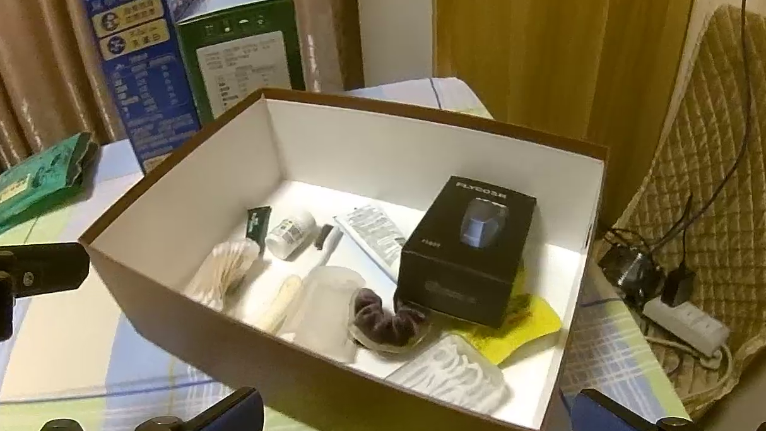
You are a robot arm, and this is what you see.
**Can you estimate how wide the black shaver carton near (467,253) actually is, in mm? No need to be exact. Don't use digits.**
Eighty millimetres

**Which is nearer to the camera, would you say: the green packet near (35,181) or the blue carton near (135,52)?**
The blue carton

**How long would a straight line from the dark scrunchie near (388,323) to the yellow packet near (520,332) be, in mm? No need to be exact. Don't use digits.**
Ninety-seven millimetres

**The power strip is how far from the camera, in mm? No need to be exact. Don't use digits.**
Six hundred ninety millimetres

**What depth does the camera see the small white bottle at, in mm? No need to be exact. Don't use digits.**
Four hundred sixteen millimetres

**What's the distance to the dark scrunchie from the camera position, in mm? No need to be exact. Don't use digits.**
Three hundred thirty-four millimetres

